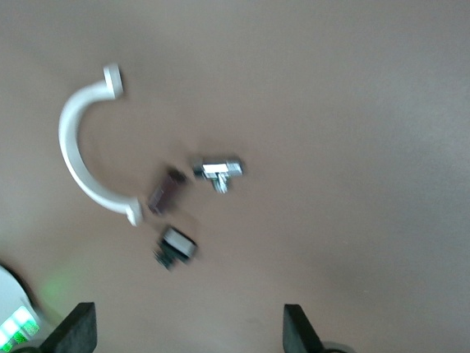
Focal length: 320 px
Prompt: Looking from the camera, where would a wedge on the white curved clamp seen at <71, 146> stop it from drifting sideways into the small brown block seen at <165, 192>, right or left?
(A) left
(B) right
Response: (B)

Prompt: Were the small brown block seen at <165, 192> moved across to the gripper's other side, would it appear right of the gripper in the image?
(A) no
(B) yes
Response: (B)

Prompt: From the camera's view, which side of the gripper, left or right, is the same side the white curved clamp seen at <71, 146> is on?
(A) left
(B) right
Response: (A)

